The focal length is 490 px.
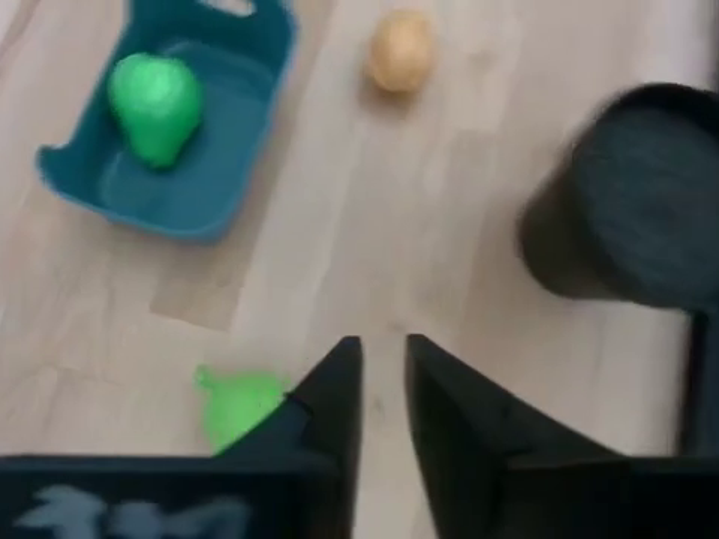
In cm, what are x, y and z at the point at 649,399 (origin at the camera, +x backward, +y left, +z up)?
(-32.9, -19.1, -8.6)

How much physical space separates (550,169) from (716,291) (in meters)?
0.136

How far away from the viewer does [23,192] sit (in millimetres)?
282

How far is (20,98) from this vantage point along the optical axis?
293 mm

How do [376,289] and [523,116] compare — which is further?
[523,116]

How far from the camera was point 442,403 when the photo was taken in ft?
0.254

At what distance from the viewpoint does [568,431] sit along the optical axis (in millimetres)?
65

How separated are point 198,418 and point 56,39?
0.260m

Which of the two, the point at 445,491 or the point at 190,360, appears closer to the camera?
the point at 445,491

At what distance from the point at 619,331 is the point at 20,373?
37.4 cm

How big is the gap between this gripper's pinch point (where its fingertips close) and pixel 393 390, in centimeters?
20.0

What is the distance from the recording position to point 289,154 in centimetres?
31.8

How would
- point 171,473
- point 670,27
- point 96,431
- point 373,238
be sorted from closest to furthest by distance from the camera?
point 171,473
point 96,431
point 373,238
point 670,27

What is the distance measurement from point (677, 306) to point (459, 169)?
0.508 feet

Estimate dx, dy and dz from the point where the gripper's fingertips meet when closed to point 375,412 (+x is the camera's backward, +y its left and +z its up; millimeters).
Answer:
(-186, -4, -68)

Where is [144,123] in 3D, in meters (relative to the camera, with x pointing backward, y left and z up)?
(-0.269, 0.122, 0.083)

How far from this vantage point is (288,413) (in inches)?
2.66

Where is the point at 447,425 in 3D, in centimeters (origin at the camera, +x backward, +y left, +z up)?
(-7.6, -1.3, -2.4)

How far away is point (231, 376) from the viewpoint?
11.20 inches

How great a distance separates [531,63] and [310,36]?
0.164m

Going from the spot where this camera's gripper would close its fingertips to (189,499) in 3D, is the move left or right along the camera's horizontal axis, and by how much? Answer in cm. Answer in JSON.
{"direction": "left", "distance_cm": 1.7}

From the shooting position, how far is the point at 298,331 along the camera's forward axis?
29.7cm

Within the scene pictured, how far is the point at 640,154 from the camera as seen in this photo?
0.265 m

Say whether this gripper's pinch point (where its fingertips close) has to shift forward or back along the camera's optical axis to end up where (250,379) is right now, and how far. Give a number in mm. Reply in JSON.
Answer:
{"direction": "forward", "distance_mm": 149}

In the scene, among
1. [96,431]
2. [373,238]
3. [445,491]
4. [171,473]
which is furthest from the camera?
[373,238]

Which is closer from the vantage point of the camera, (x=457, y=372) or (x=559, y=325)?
(x=457, y=372)

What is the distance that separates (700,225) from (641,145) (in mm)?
51
